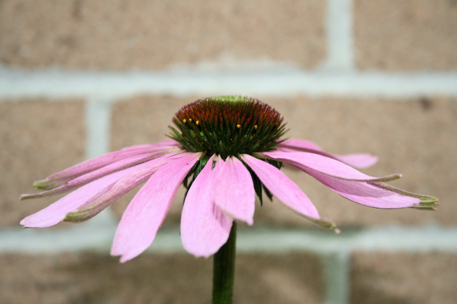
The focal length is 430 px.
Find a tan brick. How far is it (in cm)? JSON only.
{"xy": [337, 132], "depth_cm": 18.3}
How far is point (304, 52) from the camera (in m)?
0.183
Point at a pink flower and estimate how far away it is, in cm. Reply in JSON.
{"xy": [215, 176], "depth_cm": 9.3}
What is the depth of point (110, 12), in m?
0.182
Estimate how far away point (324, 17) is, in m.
0.184
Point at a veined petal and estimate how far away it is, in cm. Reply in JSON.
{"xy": [99, 173], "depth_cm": 10.3}
